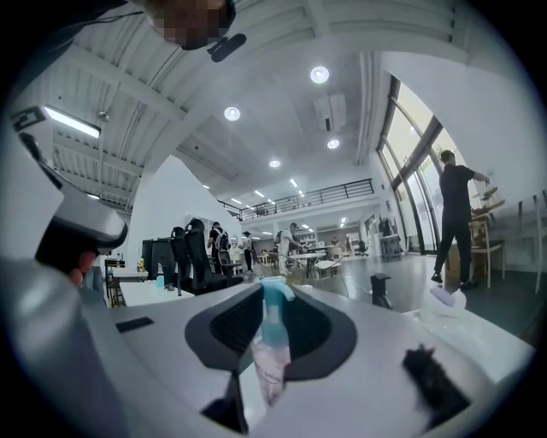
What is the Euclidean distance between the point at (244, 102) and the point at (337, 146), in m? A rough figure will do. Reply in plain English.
About 4.4 m apart.
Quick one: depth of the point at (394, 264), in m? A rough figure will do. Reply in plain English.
About 2.5 m from the camera.
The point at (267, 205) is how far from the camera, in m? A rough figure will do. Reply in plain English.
The depth is 7.5 m.
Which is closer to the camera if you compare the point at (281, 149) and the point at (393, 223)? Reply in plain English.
The point at (393, 223).
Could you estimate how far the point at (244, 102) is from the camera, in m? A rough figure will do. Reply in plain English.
I'd estimate 3.4 m.
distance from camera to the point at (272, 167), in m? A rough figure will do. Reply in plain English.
Approximately 6.9 m.
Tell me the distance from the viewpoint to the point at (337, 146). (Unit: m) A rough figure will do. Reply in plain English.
Looks like 5.3 m.
